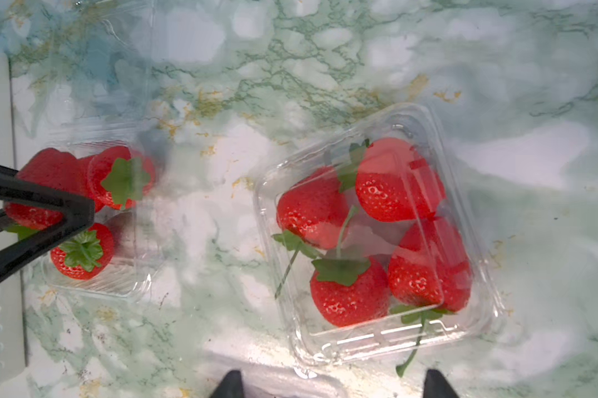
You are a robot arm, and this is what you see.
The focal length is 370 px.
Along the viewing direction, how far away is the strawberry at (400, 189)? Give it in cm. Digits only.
17.2
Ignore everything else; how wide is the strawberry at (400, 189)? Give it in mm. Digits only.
35
